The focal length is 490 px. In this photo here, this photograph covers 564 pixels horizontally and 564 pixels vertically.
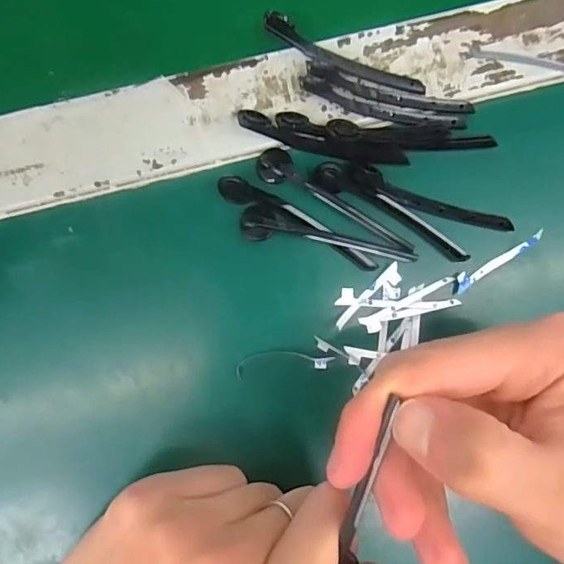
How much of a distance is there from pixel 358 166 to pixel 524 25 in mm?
98

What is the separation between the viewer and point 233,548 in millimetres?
158

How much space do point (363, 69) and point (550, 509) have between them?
0.172 meters

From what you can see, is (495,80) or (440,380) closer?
(440,380)

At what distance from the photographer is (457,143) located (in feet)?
0.695

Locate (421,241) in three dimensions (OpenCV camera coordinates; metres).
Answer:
(0.059, -0.017, 0.211)

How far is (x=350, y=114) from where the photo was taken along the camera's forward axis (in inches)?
8.27

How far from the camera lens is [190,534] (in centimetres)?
15.7

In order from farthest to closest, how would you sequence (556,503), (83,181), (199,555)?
1. (83,181)
2. (199,555)
3. (556,503)

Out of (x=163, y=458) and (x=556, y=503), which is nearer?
(x=556, y=503)

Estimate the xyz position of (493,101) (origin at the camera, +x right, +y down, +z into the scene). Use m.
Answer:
(0.091, -0.078, 0.214)

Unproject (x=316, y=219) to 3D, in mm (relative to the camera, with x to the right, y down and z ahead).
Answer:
(14, -26, 207)

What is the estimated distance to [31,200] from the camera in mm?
203

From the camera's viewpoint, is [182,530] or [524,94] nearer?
[182,530]

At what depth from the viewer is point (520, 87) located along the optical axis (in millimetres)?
216

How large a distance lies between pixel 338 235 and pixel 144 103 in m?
0.098

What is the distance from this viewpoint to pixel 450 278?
21.0cm

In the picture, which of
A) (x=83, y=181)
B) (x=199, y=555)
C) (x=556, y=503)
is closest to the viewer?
(x=556, y=503)

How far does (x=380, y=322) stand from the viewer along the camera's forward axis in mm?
207

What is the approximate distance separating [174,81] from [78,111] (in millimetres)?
42

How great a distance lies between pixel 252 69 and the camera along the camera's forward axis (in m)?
0.209

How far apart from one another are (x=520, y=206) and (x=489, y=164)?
23 mm
